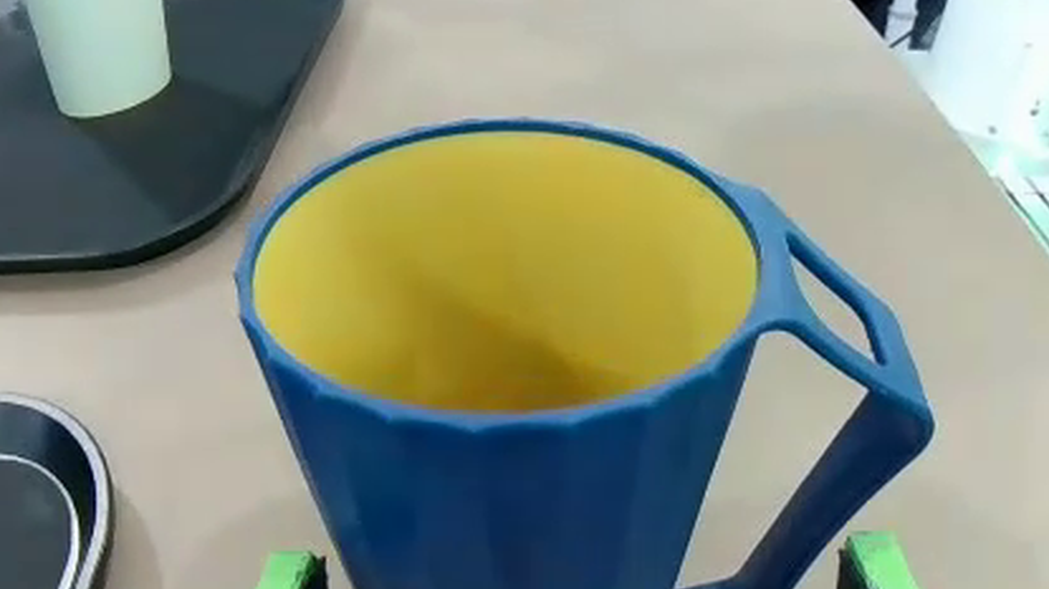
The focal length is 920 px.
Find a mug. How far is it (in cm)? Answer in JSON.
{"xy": [509, 317], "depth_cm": 18.0}
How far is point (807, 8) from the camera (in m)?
0.560
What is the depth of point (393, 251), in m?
0.163
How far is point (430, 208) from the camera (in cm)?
16.4
